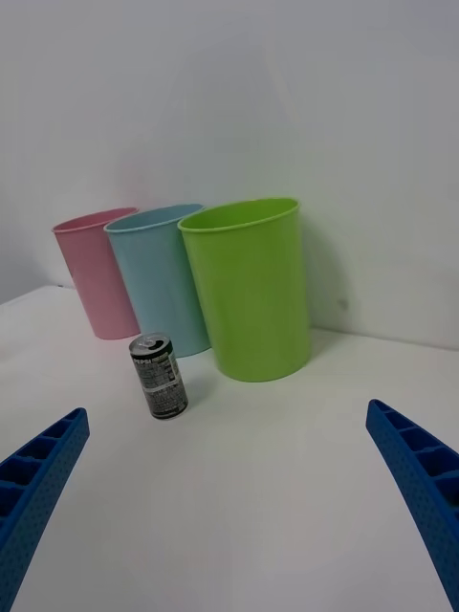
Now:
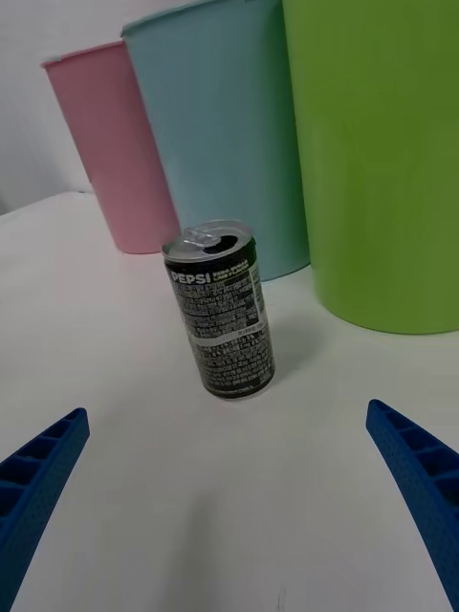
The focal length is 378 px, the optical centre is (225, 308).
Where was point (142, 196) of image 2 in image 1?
[112, 304]
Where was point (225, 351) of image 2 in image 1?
[160, 394]
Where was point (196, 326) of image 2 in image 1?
[145, 383]
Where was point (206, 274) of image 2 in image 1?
[149, 359]
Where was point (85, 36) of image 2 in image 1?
[71, 192]
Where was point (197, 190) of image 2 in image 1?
[147, 307]
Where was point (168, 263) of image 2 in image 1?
[132, 355]
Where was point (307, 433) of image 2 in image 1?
[199, 430]
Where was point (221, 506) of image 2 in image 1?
[158, 462]
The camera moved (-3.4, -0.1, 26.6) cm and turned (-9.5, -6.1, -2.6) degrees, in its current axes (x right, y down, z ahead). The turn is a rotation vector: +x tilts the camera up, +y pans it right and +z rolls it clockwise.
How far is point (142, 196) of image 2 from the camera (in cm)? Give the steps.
Match in image 1: (112, 304)
Lens distortion: small
Corrected for the turn = (112, 304) rotated by (9.5, 6.1, 2.6) degrees = (155, 237)
Disparity in y = 237 − 196 = 41 px
Pixels from centre = 237 − 308 = -71 px
Depth = (focal length × move down − pixels from centre × move ahead) ÷ disparity = (378 × (-0.1) − (-71) × 26.6) ÷ 41 = (-37.8 − (-1888.6)) ÷ 41 = 1850.8 ÷ 41 = 45.1 cm
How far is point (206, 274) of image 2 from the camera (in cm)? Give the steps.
Match in image 1: (149, 359)
Lens distortion: small
Corrected for the turn = (149, 359) rotated by (9.5, 6.1, 2.6) degrees = (190, 293)
Disparity in y = 293 − 274 = 19 px
Pixels from centre = 293 − 308 = -15 px
Depth = (focal length × move down − pixels from centre × move ahead) ÷ disparity = (378 × (-0.1) − (-15) × 26.6) ÷ 19 = (-37.8 − (-399)) ÷ 19 = 361.2 ÷ 19 = 19.0 cm
